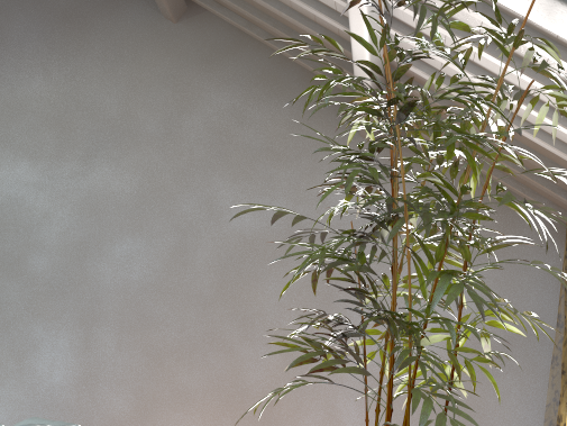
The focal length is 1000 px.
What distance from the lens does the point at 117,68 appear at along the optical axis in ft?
27.9

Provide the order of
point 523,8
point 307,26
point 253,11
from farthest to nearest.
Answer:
point 253,11, point 307,26, point 523,8

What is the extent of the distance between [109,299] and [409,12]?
3.61m

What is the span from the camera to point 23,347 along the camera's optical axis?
8.04 meters

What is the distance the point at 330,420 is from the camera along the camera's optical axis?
766cm

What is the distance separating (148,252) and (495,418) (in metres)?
3.03

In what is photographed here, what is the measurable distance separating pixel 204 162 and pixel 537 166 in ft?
8.87

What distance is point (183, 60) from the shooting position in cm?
845

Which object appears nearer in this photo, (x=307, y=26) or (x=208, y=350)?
(x=307, y=26)

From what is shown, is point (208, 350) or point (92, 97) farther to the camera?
point (92, 97)

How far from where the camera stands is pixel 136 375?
7895 millimetres

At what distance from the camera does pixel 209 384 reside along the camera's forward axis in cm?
782

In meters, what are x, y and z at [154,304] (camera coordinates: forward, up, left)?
(8.01, -0.73, 1.04)

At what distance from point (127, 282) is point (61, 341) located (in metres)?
0.71

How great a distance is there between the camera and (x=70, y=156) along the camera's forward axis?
27.4 feet

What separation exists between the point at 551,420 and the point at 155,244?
36.4 ft

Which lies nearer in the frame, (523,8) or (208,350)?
(523,8)

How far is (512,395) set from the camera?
24.8 feet

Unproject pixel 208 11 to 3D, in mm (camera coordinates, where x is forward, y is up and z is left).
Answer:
(8524, 1718, 644)

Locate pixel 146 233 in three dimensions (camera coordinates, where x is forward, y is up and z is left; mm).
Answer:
(8148, -166, 1124)

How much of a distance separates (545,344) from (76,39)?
4636 mm

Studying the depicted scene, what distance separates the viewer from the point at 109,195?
8248 millimetres

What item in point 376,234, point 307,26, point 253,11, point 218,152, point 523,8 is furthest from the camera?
point 218,152
